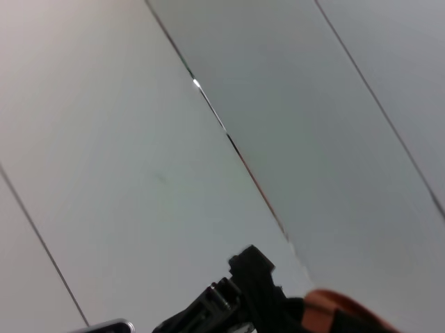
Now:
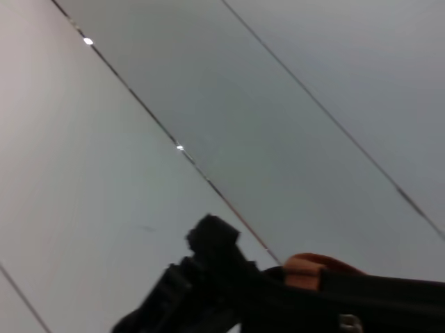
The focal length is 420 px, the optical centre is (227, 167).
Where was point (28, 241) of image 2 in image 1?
[42, 166]
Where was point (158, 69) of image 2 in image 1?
[203, 14]
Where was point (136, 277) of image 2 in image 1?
[143, 222]
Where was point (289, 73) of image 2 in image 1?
[348, 53]
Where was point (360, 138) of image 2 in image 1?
[408, 140]
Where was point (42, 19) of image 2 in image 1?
out of view
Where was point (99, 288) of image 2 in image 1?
[105, 227]
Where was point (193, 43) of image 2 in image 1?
out of view
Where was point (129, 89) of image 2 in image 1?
[168, 27]
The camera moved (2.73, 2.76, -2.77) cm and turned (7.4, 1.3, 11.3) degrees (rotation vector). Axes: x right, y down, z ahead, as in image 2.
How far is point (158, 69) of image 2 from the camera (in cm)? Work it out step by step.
Match in image 1: (203, 14)
Lens distortion: small
Without the rotation = (203, 14) rotated by (-7.4, -1.3, -11.3) degrees = (171, 81)
Parallax in x = 171 - 158 = 13 px
Pixels from centre = 171 - 227 = -56 px
Depth = (focal length * move right - pixels from centre * move ahead) / parallax = (420 * 2.73 - (-56) * (-2.77)) / 13 = (1146.6 - 155.12) / 13 = 991.48 / 13 = 76.3 cm
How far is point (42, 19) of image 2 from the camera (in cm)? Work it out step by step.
Match in image 1: out of view, so can't triangulate
Estimated depth ~ 89.9 cm
